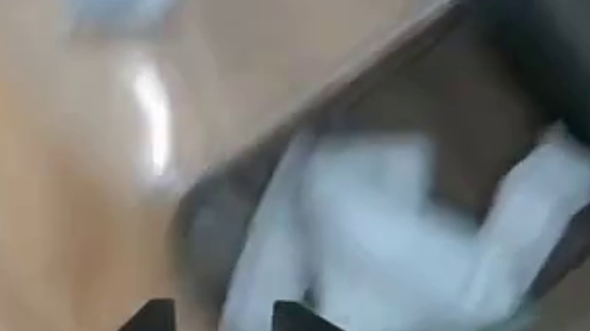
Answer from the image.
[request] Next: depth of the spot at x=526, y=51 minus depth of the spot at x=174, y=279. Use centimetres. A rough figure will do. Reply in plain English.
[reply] 5 centimetres behind.
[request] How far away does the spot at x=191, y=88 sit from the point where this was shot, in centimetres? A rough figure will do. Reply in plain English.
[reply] Somewhere near 27 centimetres.
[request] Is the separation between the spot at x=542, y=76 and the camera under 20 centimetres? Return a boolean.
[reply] False
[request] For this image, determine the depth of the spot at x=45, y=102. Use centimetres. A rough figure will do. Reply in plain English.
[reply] The depth is 25 centimetres.
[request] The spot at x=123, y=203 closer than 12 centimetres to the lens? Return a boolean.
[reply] False
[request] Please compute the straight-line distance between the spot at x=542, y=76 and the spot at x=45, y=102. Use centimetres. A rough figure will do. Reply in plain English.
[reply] About 21 centimetres, straight-line.
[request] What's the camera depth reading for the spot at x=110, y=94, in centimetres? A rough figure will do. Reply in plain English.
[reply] 26 centimetres from the camera.
